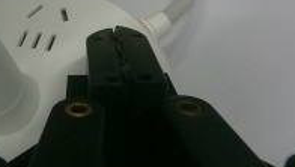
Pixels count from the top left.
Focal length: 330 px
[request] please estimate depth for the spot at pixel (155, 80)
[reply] 7.8 centimeters from the camera.
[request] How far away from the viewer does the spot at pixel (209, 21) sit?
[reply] Somewhere near 16.2 centimeters.
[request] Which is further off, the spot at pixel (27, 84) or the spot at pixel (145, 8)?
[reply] The spot at pixel (145, 8) is further away.
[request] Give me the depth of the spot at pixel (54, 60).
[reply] Close to 11.9 centimeters.
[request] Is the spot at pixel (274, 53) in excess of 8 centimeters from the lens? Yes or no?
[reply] Yes
